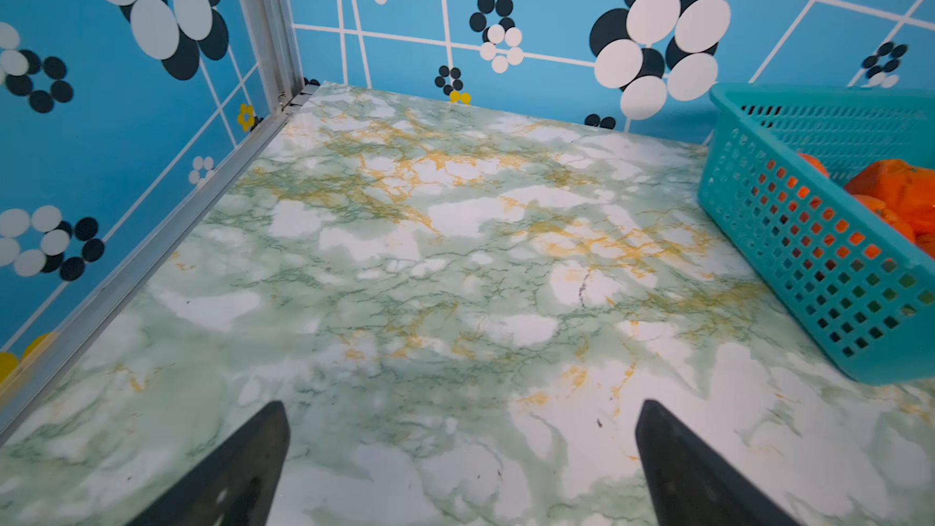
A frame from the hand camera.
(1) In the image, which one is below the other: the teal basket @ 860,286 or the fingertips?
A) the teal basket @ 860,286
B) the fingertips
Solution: B
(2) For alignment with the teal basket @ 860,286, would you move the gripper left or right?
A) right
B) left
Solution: A
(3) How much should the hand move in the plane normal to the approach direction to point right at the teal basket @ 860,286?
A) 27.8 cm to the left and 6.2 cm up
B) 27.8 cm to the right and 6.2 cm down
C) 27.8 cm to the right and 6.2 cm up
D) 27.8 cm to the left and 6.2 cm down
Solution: B
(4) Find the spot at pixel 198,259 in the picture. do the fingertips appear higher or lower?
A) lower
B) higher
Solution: A
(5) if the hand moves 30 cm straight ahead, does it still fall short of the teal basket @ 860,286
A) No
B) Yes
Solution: A
